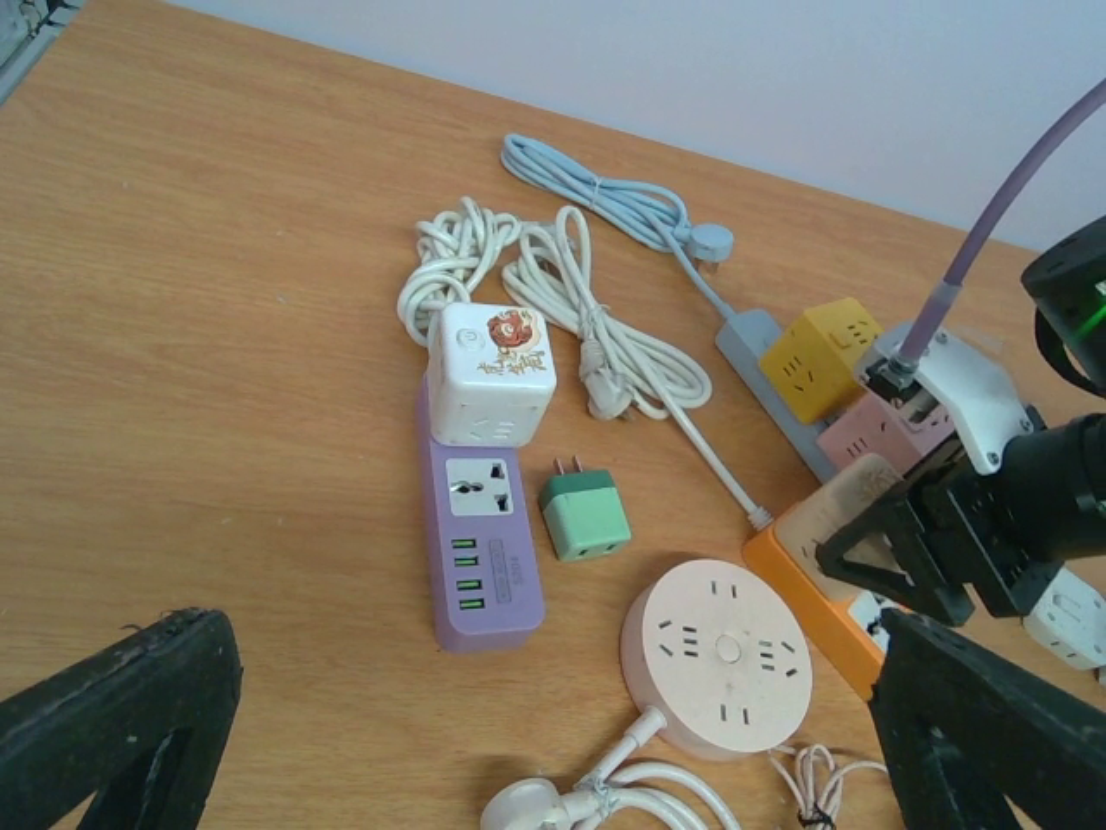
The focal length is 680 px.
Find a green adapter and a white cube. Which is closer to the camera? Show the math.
Green adapter: pixel (581, 505), depth ~ 38.1 cm
White cube: pixel (489, 372), depth ~ 33.1 cm
Comparison: 33.1 < 38.1
Closer: white cube
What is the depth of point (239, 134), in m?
0.503
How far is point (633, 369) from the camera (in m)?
0.460
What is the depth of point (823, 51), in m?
0.620
